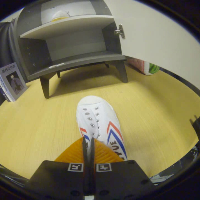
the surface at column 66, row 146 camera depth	6.3in.
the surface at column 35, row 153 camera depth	5.4in.
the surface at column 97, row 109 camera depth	7.8in.
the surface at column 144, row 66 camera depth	15.8in.
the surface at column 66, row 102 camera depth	11.4in.
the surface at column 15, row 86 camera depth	14.7in.
